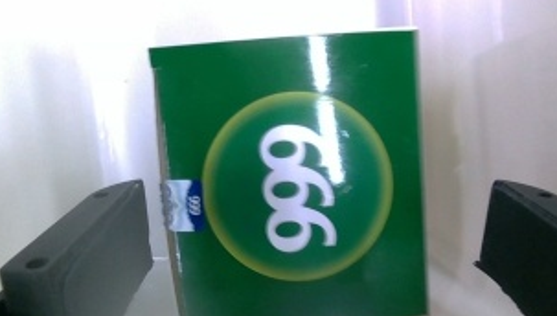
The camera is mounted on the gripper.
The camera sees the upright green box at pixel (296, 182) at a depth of 113 millimetres.
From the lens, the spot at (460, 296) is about 195 millimetres away.
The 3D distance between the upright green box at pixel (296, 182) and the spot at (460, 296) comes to 134 millimetres.
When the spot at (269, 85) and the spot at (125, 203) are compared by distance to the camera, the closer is the spot at (125, 203).
